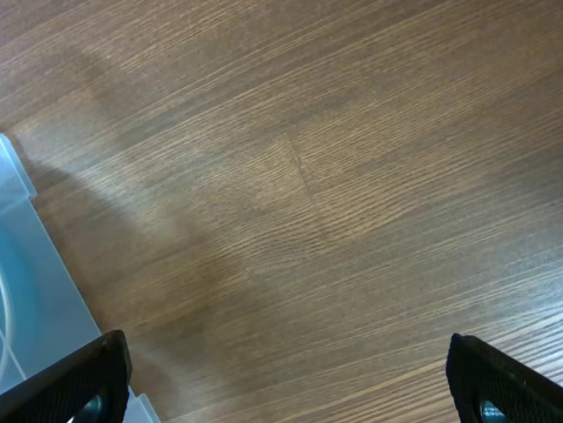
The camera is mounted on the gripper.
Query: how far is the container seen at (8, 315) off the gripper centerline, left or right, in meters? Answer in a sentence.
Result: The lateral move that lines the hand up with the container seen at (8, 315) is 0.207 meters left.
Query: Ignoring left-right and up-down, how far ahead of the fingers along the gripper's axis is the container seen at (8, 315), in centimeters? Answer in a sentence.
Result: Measured along the approach axis, the fingertips are short of the container seen at (8, 315) by 14.0 centimeters.
